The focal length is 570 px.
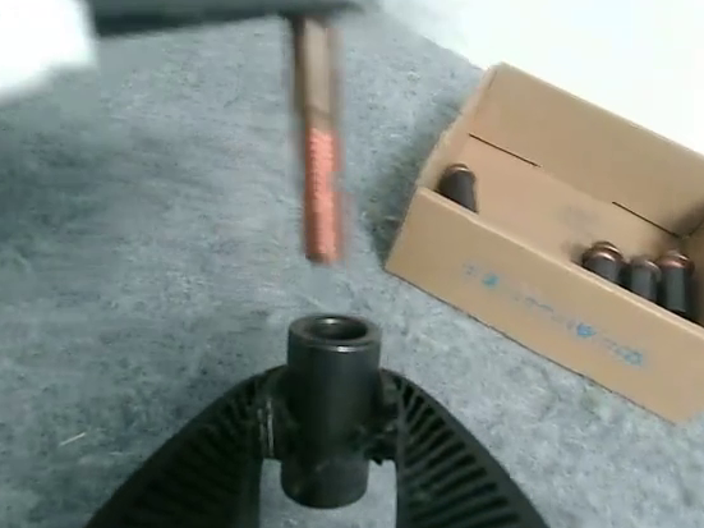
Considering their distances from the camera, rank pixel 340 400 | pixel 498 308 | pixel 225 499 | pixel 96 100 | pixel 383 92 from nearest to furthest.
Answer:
pixel 225 499, pixel 340 400, pixel 498 308, pixel 96 100, pixel 383 92

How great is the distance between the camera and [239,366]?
0.22 meters

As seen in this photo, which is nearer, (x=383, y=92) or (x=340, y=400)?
(x=340, y=400)

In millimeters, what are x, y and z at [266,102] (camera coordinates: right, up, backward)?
(-51, 95, -344)

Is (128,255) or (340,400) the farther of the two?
(128,255)

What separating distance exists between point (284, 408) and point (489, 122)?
0.30 metres

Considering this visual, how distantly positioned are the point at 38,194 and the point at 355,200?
0.482ft

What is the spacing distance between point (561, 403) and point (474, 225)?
87 mm

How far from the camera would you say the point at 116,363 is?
209mm

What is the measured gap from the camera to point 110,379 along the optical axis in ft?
0.67

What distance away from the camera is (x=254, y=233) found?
27.0cm

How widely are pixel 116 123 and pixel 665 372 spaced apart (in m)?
0.28

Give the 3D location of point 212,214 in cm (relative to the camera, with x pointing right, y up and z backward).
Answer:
(-6.5, 2.3, -27.1)

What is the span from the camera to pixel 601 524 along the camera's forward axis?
213 millimetres

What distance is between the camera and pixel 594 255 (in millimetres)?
300

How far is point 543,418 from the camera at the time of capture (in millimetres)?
239

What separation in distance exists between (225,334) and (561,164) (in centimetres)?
24.2

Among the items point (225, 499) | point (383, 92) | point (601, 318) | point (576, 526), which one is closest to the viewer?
point (225, 499)

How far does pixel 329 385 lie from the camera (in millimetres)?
106

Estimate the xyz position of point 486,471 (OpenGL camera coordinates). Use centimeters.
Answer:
(2.2, -3.4, -9.3)

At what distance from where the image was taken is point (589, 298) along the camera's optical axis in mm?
234

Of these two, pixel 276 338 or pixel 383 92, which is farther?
pixel 383 92

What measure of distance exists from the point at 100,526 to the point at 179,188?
217 mm
